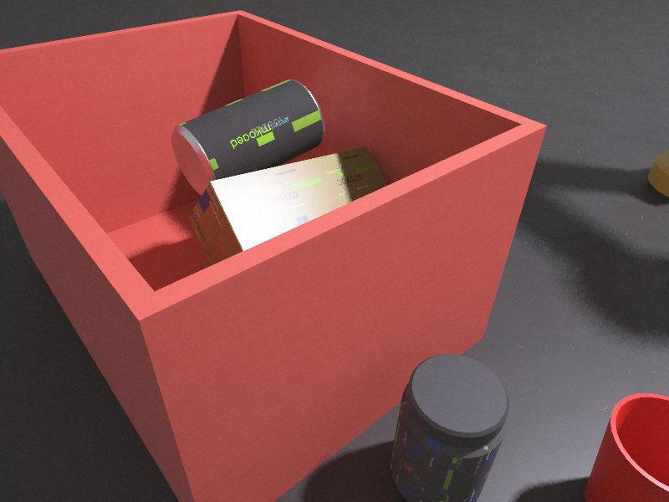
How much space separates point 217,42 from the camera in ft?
1.904

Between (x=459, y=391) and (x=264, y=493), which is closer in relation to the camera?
(x=459, y=391)

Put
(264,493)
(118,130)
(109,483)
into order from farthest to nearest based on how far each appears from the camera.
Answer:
(118,130)
(109,483)
(264,493)

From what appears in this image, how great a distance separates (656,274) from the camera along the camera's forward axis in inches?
22.70

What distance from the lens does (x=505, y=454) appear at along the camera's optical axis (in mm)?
398

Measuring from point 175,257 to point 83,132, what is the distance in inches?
6.34

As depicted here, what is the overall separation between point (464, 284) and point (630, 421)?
0.146 metres

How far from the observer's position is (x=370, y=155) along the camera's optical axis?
490mm

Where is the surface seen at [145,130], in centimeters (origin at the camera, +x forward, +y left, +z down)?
(57.6, 21.5, -13.6)

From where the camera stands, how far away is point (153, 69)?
0.548m

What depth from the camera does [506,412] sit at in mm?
312

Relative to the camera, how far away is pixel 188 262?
0.569 m

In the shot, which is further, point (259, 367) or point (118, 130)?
point (118, 130)

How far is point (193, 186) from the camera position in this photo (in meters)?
0.444

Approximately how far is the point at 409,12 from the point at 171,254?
1.222m

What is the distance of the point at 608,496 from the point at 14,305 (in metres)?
0.546

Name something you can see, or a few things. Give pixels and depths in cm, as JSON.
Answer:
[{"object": "can", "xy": [248, 135], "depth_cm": 41.5}, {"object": "jar", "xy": [448, 430], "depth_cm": 30.0}]

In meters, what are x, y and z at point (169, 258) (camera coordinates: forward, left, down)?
(0.574, 0.187, 0.008)
